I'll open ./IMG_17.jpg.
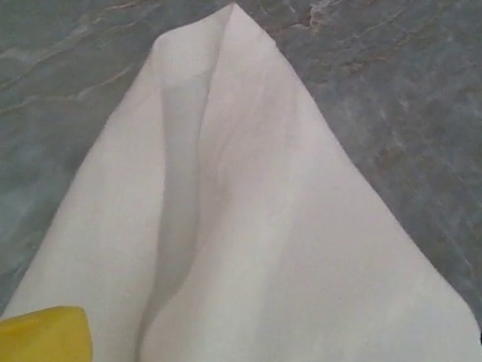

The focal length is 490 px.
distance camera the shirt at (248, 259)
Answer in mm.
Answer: About 173 millimetres.
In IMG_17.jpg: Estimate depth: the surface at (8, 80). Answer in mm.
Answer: About 178 millimetres.
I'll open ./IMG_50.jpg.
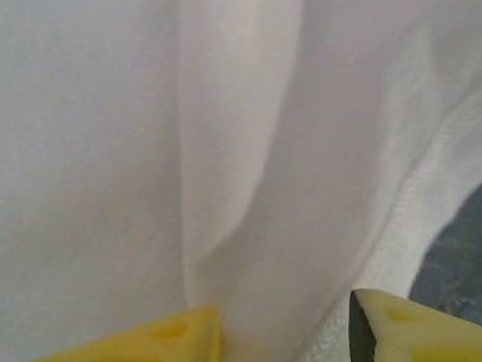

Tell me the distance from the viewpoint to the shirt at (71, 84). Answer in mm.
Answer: About 106 millimetres.
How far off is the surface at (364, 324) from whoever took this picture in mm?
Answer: About 79 millimetres.
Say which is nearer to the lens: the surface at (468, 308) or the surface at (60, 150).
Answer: The surface at (60, 150).
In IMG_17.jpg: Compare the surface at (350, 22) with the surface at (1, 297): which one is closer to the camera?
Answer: The surface at (1, 297).
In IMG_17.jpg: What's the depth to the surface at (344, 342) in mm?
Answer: About 179 millimetres.
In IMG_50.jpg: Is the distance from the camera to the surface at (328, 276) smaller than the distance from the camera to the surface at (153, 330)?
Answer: No.
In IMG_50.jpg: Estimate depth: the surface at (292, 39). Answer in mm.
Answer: About 110 millimetres.
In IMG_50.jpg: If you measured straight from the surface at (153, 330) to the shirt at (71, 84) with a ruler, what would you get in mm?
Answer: About 55 millimetres.
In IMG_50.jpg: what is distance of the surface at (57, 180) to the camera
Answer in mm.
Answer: About 110 millimetres.
